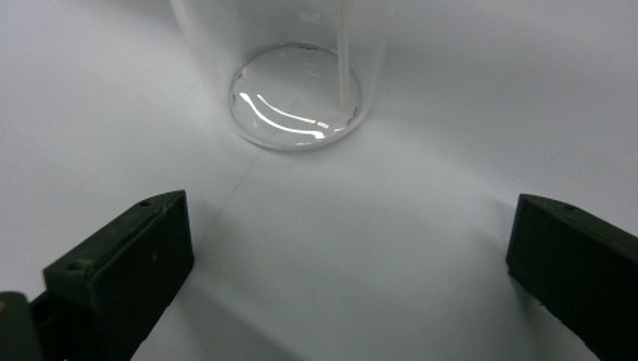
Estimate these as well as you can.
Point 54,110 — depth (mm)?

115

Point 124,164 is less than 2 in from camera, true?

No.

